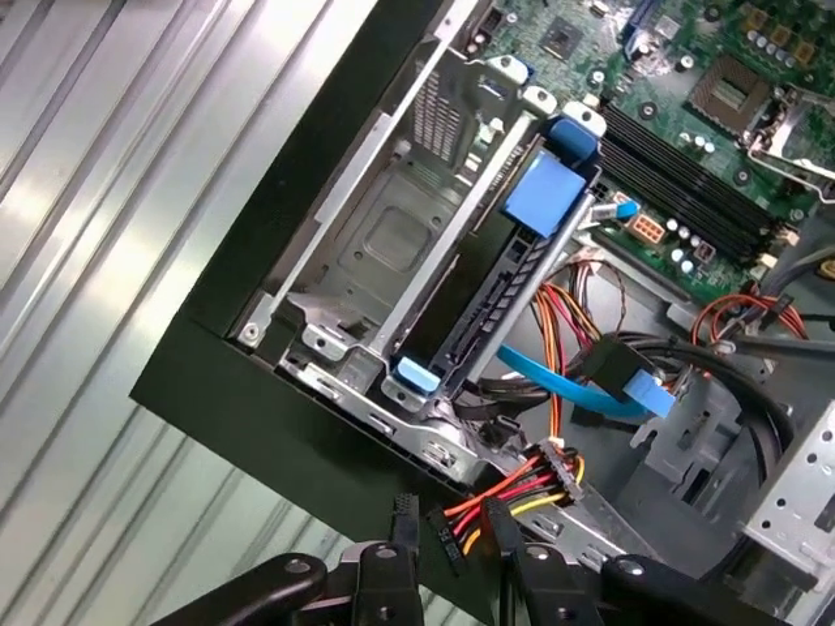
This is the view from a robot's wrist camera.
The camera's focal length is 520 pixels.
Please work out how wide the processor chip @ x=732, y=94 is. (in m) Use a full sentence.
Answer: The real-world width of the processor chip @ x=732, y=94 is close to 0.044 m.
